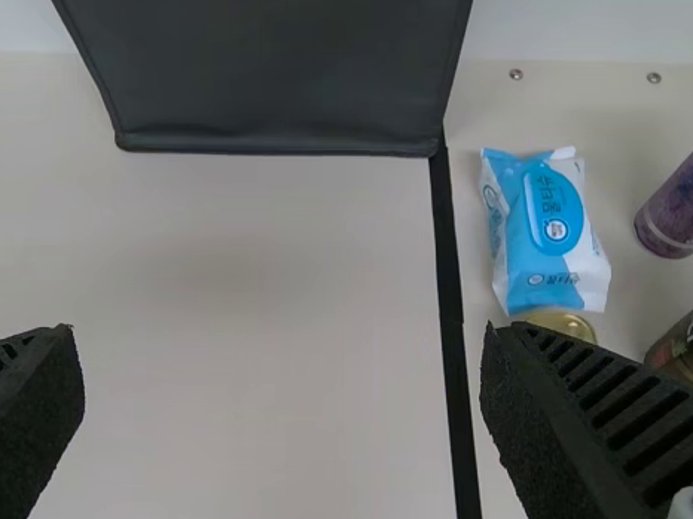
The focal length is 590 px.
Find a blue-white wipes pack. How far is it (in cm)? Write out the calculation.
Pixel: (552, 265)
Opposite edges: (490, 237), (589, 224)
Apparent size = √((589 - 490)² + (237 - 224)²) = 100 px
Real size ≈ 7.5 cm
Depth = focal length × real size / apparent size = 590 × 7.5 / 100 = 44.2 cm
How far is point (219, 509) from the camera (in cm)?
41.1
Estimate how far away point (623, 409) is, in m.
0.086
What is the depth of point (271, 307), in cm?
47.7
